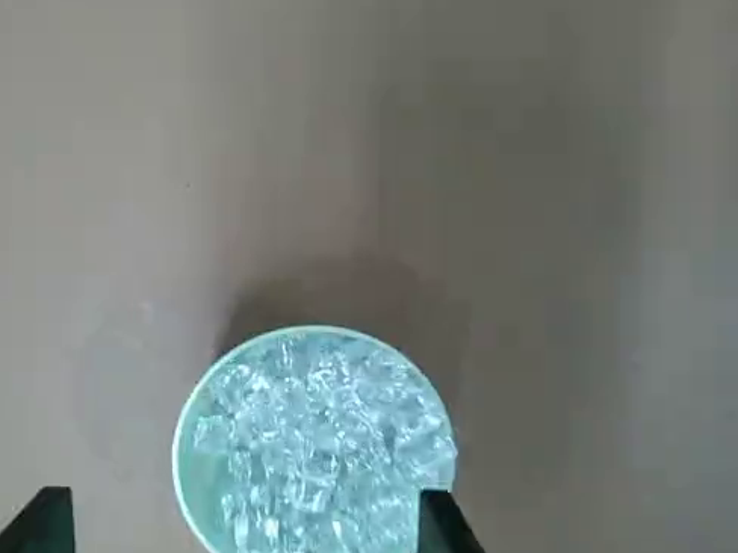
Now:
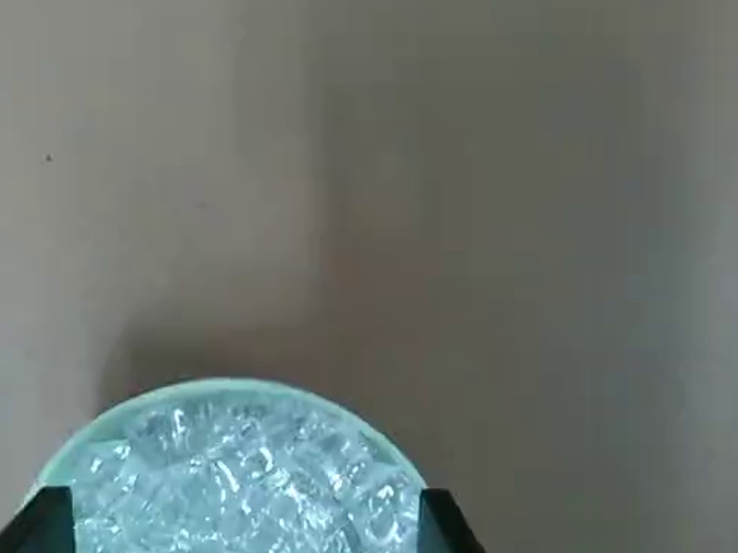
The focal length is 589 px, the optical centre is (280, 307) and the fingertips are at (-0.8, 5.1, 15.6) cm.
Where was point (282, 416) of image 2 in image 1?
[354, 350]
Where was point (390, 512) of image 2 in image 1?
[419, 414]
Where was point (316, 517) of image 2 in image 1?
[370, 418]
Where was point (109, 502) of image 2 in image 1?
[239, 405]
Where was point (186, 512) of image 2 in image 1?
[285, 417]
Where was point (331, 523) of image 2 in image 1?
[379, 423]
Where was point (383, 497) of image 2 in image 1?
[416, 404]
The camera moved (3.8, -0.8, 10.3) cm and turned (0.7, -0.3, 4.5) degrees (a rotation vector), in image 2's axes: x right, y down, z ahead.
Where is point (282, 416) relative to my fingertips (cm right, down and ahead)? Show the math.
In image 1: (354, 350)
Lens distortion: small
With the camera's turn undone = (354, 350) rotated by (-0.7, 0.3, -4.5) degrees = (361, 351)
Shift in x = 361 - 282 = 79 px
Pixels from centre = 361 - 280 = 81 px
Depth = (focal length × move right - pixels from centre × move ahead) / shift = (589 × 3.8 - 81 × 10.3) / 79 = (2238.2 - 834.3) / 79 = 1403.9 / 79 = 17.8 cm
Right of the camera = (x - centre x) × depth / focal length = (282 - 280) × 17.8 / 589 = 0.1 cm
Down from the camera = (y - centre y) × depth / focal length = (416 - 307) × 17.8 / 589 = 3.3 cm
Offset = (right, down, depth) - fingertips = (0.1, 3.3, 17.8) - (-0.8, 5.1, 15.6) = (0.9, -1.8, 2.2) cm
If I closed now, would that point be between the fingertips? no
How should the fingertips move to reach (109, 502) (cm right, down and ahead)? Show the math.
In image 1: (239, 405)
Lens distortion: small
With the camera's turn undone = (239, 405) rotated by (-0.7, 0.3, -4.5) degrees = (250, 415)
Shift in x = 250 - 109 = 141 px
Pixels from centre = 250 - 280 = -30 px
Depth = (focal length × move right - pixels from centre × move ahead) / shift = (589 × 3.8 - (-30) × 10.3) / 141 = (2238.2 - (-309)) / 141 = 2547.2 / 141 = 18.1 cm
Right of the camera = (x - centre x) × depth / focal length = (109 - 280) × 18.1 / 589 = -5.3 cm
Down from the camera = (y - centre y) × depth / focal length = (502 - 307) × 18.1 / 589 = 6.0 cm
Offset = (right, down, depth) - fingertips = (-5.3, 6.0, 18.1) - (-0.8, 5.1, 15.6) = (-4.5, 0.9, 2.5) cm
If I closed now, would that point be between the fingertips? no
